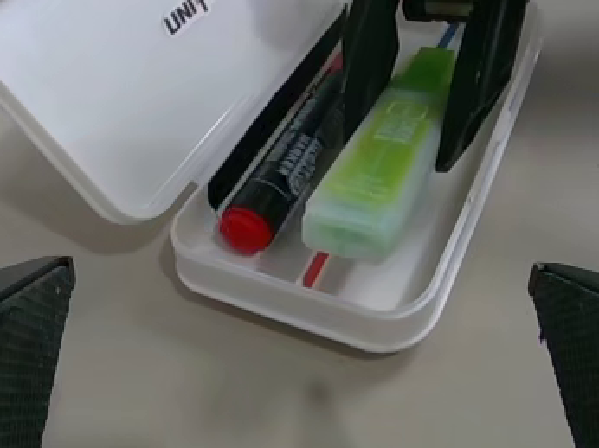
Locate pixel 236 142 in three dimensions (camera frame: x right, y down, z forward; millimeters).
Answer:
(-24, -30, 251)

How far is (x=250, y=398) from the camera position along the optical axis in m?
0.20

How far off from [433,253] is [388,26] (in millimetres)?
81

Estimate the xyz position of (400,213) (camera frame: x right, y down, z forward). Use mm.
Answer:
(29, -3, 197)

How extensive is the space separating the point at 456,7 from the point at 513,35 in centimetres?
3.5

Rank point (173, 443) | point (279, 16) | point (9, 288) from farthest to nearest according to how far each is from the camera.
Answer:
point (279, 16) → point (173, 443) → point (9, 288)

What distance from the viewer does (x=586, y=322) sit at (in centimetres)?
9.0

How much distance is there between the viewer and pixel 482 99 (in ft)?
0.69

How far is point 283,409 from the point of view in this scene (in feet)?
0.65

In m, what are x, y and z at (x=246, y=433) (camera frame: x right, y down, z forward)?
(-0.015, 0.060, 0.194)

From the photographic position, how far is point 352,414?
0.20 metres

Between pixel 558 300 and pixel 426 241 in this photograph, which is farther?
pixel 426 241

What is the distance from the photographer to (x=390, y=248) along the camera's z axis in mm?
195

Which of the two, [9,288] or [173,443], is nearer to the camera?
[9,288]

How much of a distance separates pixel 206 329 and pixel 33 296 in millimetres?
137

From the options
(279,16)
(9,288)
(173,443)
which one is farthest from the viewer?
(279,16)

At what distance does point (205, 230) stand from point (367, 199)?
6.2 cm

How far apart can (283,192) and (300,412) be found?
2.95 inches

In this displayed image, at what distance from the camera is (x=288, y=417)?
0.20m

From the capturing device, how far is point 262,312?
8.13 inches

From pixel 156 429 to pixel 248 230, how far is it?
0.07 metres

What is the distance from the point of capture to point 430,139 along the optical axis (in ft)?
0.71

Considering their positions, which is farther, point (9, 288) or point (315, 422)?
point (315, 422)
